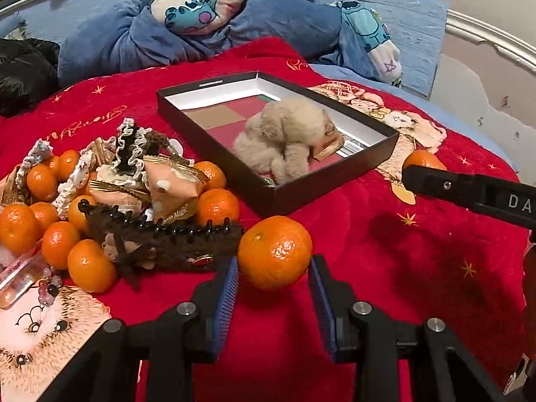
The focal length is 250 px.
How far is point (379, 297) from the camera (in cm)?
16.1
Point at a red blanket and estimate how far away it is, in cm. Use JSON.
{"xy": [415, 262], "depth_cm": 18.5}
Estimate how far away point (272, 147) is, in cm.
24.2
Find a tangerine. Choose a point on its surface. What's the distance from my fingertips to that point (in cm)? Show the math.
Where the fingertips would meet: at (271, 261), depth ≈ 13.1 cm
Tangerine: at (274, 252), depth ≈ 11.2 cm
Forward = object depth − fingertip depth = 11.2 − 13.1 = -1.9 cm
Right of the fingertips ≈ 0.1 cm
Down from the fingertips ≈ -0.9 cm
Distance = √(forward² + right² + down²) = √((-1.9)² + 0.1² + (-0.9)²) = 2.1 cm
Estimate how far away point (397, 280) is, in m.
0.171
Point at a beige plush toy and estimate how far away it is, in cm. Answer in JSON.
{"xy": [283, 139], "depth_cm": 23.6}
